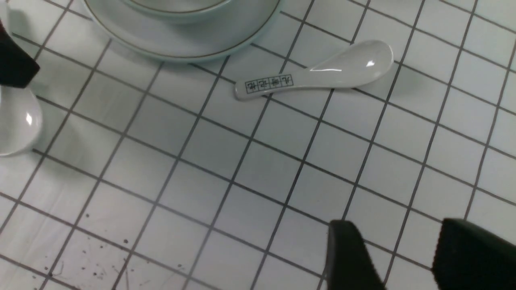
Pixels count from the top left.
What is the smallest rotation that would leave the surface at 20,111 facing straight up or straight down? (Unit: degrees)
1
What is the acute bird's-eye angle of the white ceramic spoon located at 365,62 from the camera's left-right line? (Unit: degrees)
7
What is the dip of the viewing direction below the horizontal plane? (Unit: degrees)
76
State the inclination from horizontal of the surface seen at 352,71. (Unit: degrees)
27
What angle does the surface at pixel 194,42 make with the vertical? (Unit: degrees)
89
